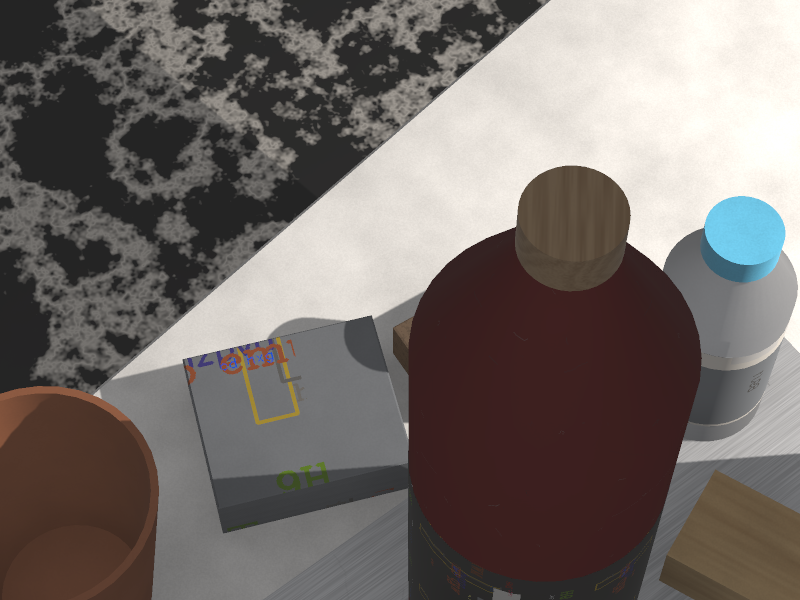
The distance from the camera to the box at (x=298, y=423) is 808 mm.
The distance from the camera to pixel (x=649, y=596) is 799 mm.
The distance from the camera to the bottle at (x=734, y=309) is 746 mm.
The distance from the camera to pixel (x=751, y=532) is 782 mm.
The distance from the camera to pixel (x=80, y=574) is 800 mm.
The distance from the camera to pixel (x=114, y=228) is 1719 mm.
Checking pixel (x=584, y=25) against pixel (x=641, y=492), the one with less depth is pixel (x=641, y=492).
